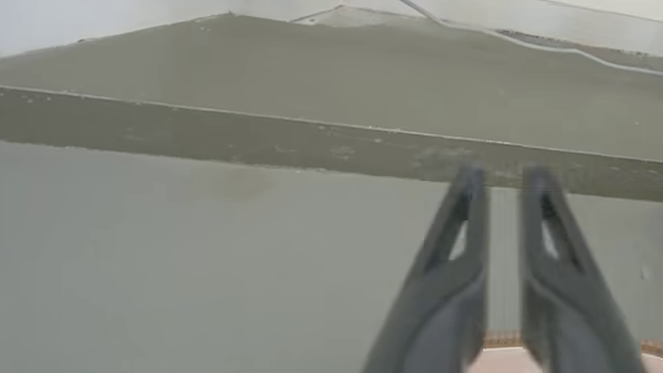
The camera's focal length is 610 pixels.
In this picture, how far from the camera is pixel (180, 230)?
70.8 cm, roughly.
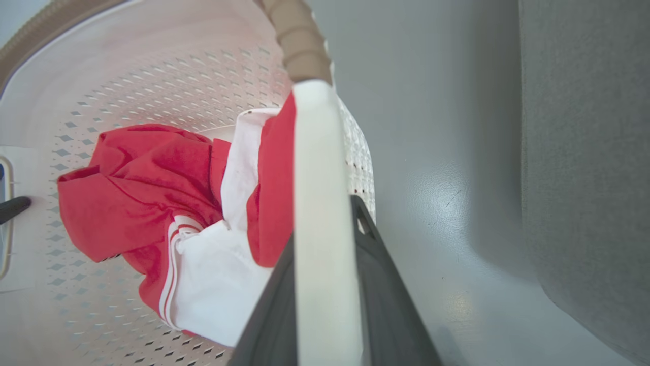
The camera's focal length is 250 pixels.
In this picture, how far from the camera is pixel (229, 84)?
16.8 cm, roughly.
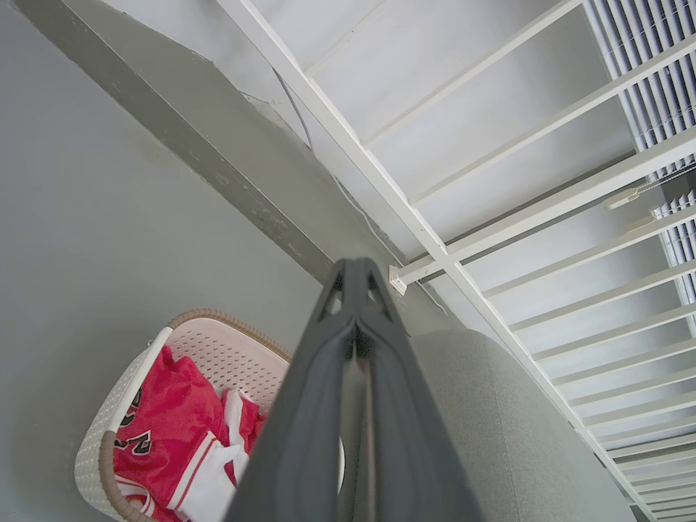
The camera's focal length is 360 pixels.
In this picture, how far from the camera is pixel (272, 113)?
91.0 cm, roughly.
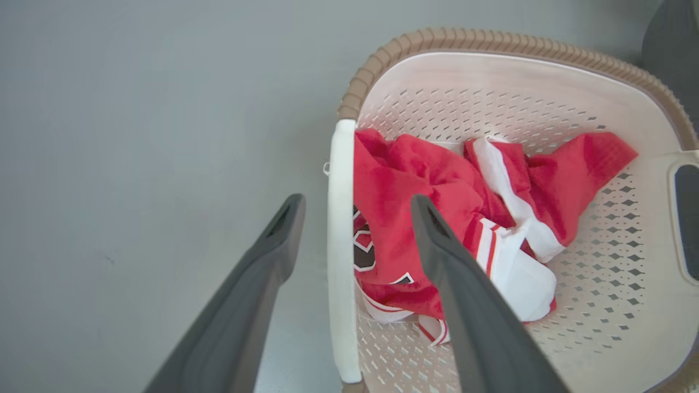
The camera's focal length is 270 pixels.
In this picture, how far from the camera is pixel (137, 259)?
22.7 cm, roughly.
